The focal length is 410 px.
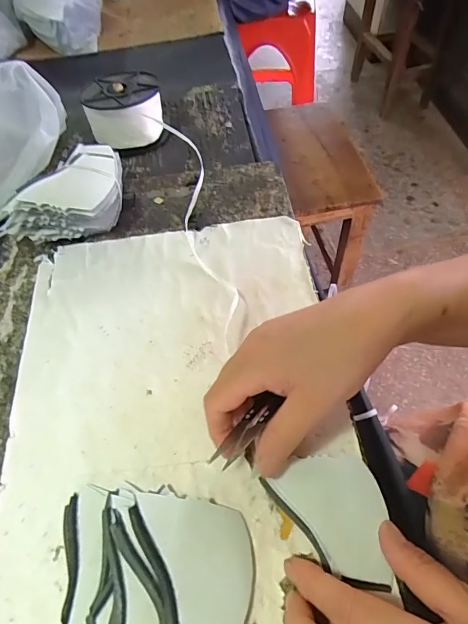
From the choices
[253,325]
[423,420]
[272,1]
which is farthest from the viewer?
[272,1]

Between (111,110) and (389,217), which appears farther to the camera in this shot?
(389,217)

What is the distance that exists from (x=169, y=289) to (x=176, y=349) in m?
0.063

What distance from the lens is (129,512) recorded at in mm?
254

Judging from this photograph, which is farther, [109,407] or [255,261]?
[255,261]

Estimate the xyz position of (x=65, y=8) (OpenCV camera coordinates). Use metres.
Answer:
(-0.260, -0.469, 0.633)

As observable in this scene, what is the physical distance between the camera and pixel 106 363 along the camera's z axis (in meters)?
0.337

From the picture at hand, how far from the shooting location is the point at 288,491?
0.268 metres

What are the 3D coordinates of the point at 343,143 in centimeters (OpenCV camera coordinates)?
(23.6, -36.2, 88.0)

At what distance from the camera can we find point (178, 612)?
22.8 cm

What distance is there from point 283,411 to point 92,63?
0.683 meters

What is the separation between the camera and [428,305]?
0.809ft

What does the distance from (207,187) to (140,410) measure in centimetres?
25.3

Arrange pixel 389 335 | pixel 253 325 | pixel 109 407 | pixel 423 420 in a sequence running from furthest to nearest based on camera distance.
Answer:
pixel 423 420 → pixel 253 325 → pixel 109 407 → pixel 389 335

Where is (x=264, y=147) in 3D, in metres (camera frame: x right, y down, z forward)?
(0.039, -0.215, 0.534)

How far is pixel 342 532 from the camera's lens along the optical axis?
259mm

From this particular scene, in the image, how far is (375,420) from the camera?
411 mm

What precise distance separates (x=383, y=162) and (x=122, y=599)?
175.6 cm

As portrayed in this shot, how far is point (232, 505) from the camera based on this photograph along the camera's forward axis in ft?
0.897

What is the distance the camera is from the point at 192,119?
0.527 m

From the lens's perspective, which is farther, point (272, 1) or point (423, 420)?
point (272, 1)

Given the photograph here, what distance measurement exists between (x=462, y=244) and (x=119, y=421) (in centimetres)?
137.2

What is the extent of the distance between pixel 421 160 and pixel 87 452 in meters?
1.644
